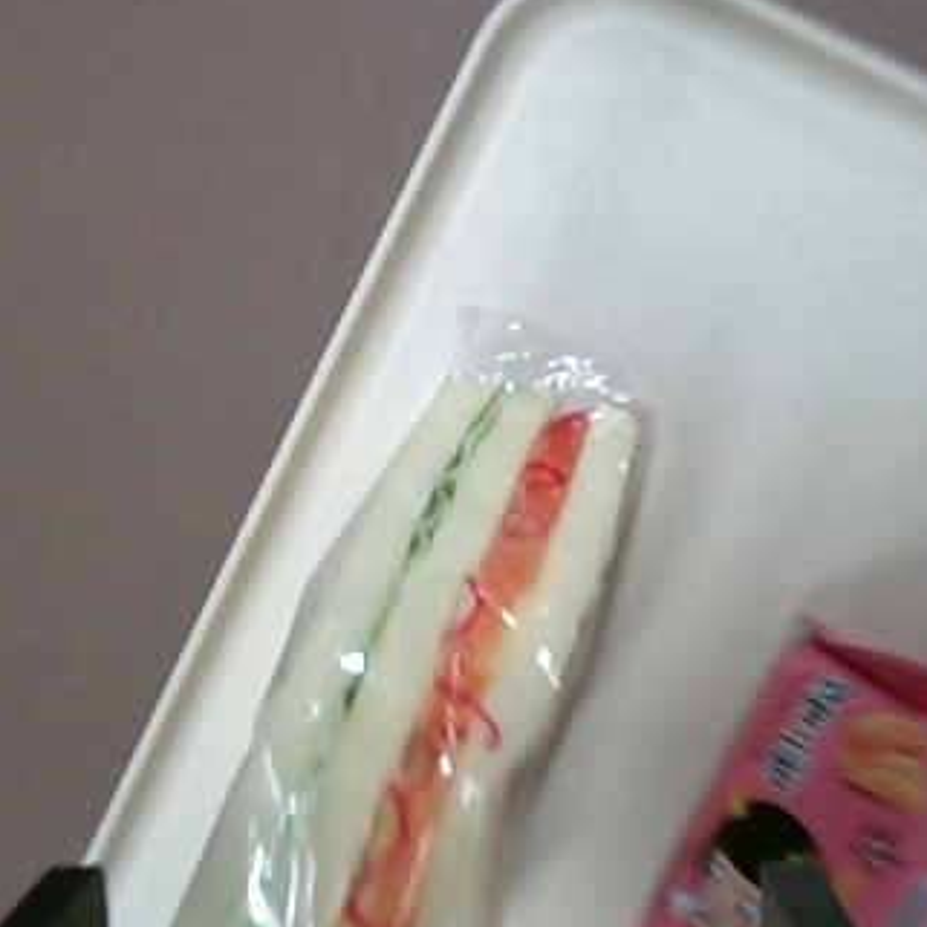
Give me the side offset to the sandwich located at (417, 737), measured from the fingertips. (in mm) left 8
In the approach direction, what's the distance between the fingertips and the sandwich located at (417, 737) (mm)? Just the number. 41
